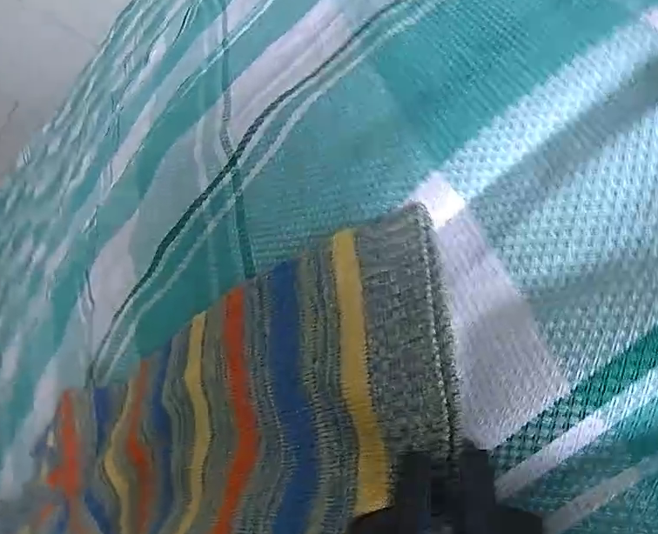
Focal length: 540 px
Judging from the image, how far is pixel (510,222) from pixel (654,311)?
(A) 6 inches (B) 1 inch (C) 2 inches (D) 3 inches
Answer: (C)
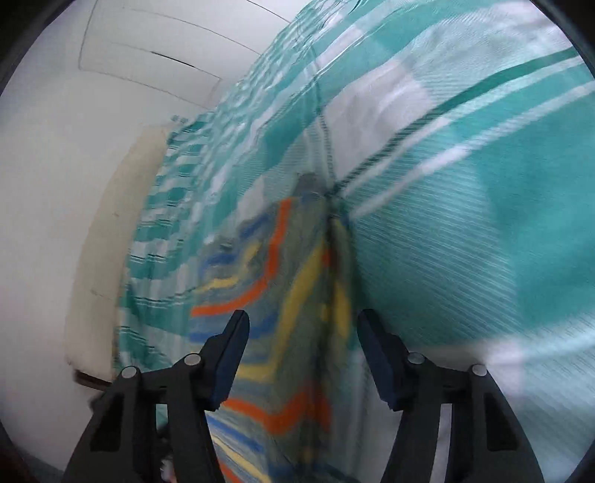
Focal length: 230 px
Judging from the image, how far is pixel (412,235) from pixel (339,121)?
(A) 2 inches (B) 4 inches
Answer: (B)
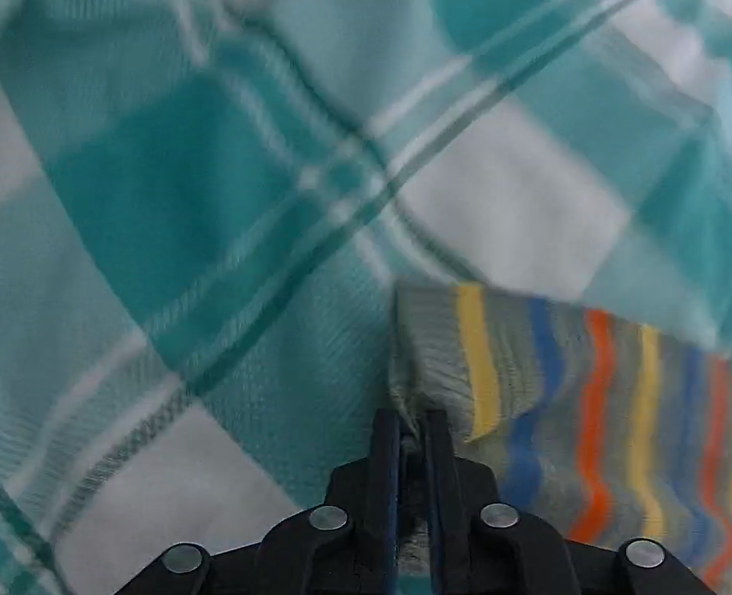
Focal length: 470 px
Judging from the image, how far is pixel (576,295) from pixel (477,331)?
(A) 1 inch (B) 2 inches
Answer: (B)
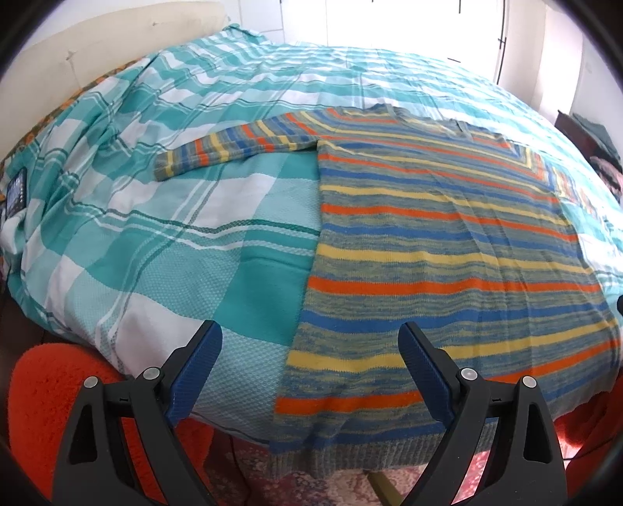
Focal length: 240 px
Judging from the image, how far is pixel (297,450) from pixel (231,133)?
(A) 16 inches (B) 9 inches
Answer: (A)
